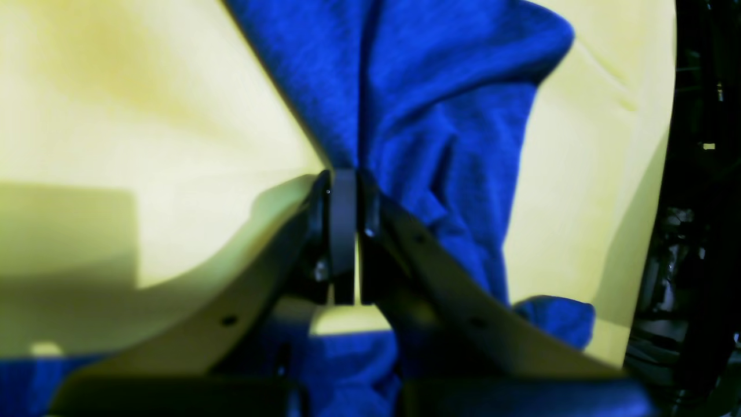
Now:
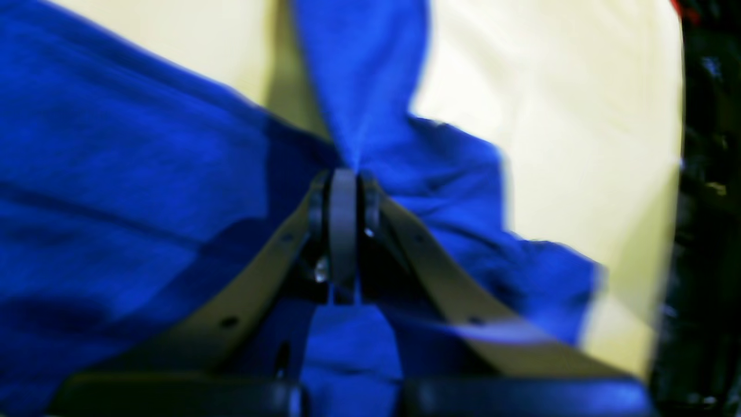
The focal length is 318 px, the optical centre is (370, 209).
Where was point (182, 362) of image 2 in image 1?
on the gripper
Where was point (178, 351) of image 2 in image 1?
on the gripper
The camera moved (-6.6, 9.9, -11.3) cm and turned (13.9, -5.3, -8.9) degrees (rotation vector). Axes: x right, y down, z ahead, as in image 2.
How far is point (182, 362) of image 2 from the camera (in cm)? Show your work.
Match in image 1: it moves with the camera, so can't triangulate
Depth by eye ≈ 4.8 cm
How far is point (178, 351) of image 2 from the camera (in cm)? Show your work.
Match in image 1: it moves with the camera, so can't triangulate
Depth by eye ≈ 5.0 cm
